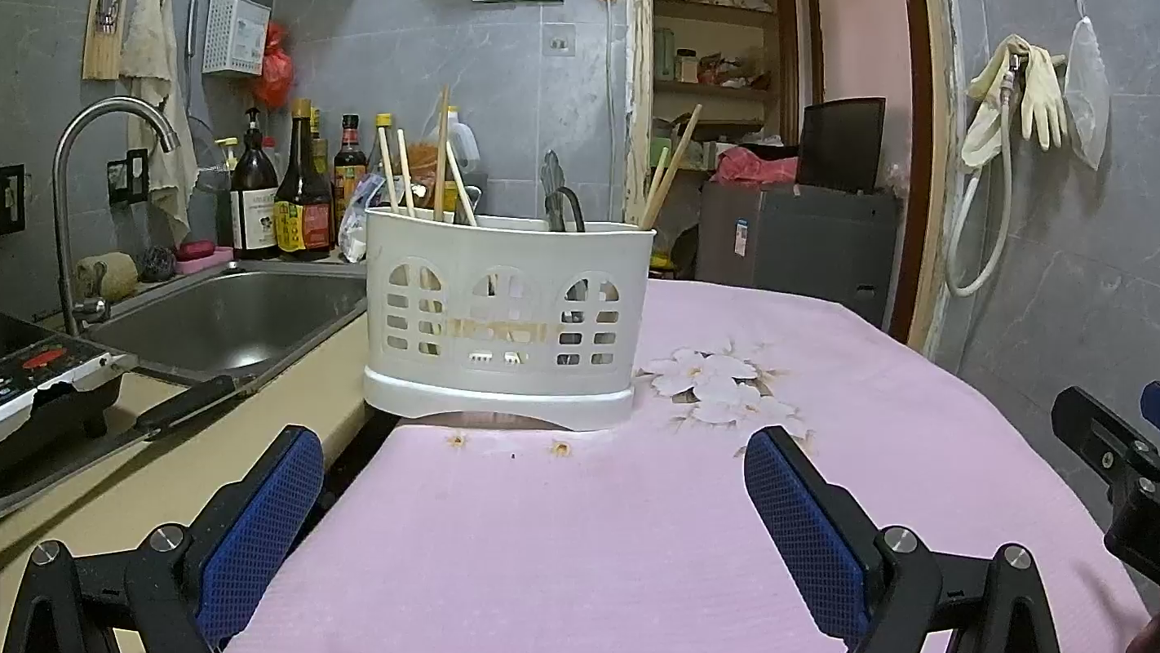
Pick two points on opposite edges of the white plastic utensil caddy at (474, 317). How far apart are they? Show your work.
Real span ≈ 17.4 cm
Endpoints: (368, 311), (638, 328)
Apparent span = √((638 - 368)² + (328 - 311)²) = 271 px
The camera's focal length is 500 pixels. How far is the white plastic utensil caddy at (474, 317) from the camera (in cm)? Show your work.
Depth = focal length · real span / apparent span = 500 · 17.4 / 271 = 32.1 cm
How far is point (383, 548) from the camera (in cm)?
20.0
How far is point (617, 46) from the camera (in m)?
0.82
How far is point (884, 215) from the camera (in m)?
1.17
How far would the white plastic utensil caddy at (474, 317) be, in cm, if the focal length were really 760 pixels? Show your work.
Depth = focal length · real span / apparent span = 760 · 17.4 / 271 = 48.8 cm
